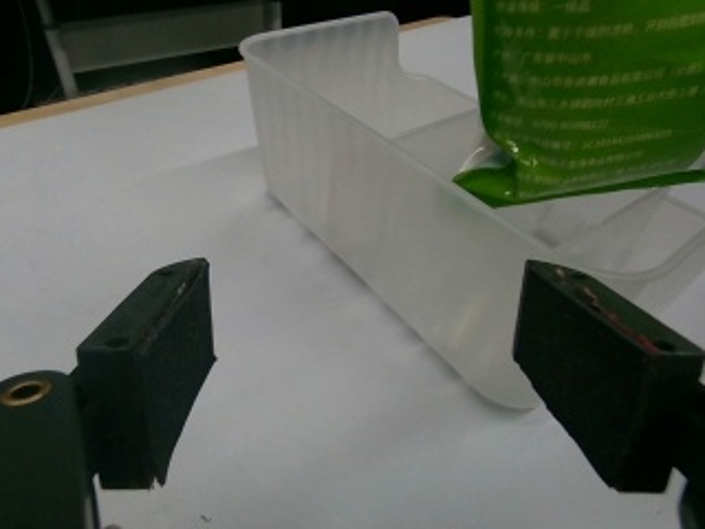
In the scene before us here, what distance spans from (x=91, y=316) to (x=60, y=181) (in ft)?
0.432

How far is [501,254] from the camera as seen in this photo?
161 mm

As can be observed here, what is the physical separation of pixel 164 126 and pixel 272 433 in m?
0.279

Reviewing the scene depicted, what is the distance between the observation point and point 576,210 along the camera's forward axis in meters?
0.279

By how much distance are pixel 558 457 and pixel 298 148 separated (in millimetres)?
183

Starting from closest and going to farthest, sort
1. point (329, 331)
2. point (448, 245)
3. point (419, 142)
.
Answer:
point (448, 245) → point (329, 331) → point (419, 142)

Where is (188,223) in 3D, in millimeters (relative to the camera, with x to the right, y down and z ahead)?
(-100, -25, 283)

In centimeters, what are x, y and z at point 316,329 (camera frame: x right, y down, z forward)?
(-1.8, 3.1, 23.1)

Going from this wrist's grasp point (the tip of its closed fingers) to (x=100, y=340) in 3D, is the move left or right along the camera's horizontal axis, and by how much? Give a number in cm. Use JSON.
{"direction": "left", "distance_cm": 3.8}

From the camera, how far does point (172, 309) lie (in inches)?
3.00

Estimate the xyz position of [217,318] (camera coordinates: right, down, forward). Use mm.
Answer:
(-67, 27, 231)

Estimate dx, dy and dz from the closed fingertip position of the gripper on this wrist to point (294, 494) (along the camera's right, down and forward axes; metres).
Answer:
(-0.024, 0.078, 0.060)

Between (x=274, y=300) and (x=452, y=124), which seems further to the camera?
(x=452, y=124)

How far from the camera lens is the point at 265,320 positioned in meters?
0.233

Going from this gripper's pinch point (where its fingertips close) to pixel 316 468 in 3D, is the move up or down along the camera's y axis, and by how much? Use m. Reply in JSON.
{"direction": "down", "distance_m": 0.072}

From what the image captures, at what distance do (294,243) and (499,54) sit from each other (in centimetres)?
14.6

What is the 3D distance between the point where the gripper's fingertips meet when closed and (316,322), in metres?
0.125

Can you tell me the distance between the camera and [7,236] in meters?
0.261

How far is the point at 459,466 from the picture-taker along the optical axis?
0.188 meters

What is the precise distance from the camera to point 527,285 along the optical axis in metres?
0.102

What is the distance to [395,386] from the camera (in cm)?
21.1

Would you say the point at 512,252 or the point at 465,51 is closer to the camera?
the point at 512,252

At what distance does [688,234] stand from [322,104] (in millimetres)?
182

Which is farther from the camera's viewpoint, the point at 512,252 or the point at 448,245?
the point at 448,245

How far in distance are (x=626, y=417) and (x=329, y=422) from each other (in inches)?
5.41

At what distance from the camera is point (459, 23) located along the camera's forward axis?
0.626 meters

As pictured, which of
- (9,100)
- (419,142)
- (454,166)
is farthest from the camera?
(9,100)
